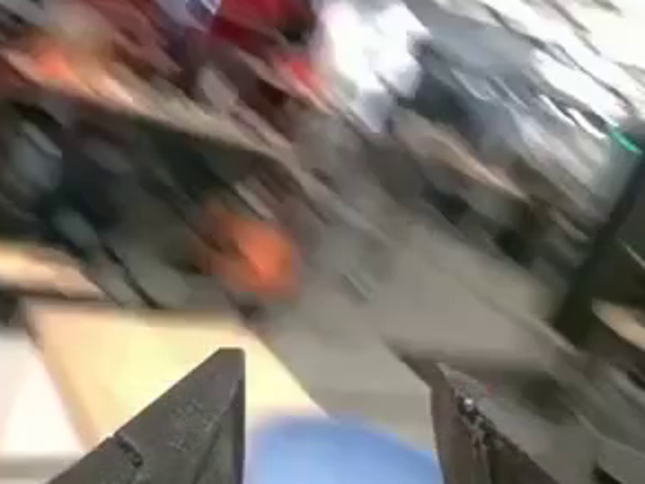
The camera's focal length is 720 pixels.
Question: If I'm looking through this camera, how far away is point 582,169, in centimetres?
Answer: 436.6cm

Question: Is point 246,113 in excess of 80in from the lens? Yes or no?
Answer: yes

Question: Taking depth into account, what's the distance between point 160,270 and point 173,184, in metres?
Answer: 0.489m

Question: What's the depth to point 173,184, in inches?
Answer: 130.2in

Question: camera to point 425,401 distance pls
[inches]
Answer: 122.9in

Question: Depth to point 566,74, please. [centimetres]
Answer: 430.3cm

